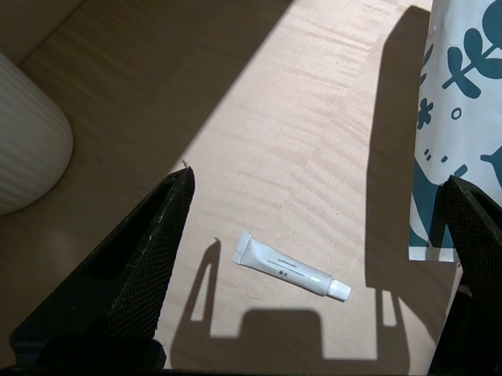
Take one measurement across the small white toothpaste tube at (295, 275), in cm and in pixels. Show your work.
Real span ≈ 7.2 cm
Edges: (237, 246), (345, 300)
Span in the image = √((345 - 237)² + (300 - 246)²) = 121 px
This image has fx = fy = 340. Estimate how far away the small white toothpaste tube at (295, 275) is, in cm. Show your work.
Distance from the camera = focal length × real span / span in the image = 340 × 7.2 / 121 = 20.2 cm
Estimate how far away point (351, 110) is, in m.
0.252
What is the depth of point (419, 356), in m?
0.202
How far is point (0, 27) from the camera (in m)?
0.229
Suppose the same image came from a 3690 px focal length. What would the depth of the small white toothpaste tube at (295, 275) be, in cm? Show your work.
Distance from the camera = focal length × real span / span in the image = 3690 × 7.2 / 121 = 219.6 cm
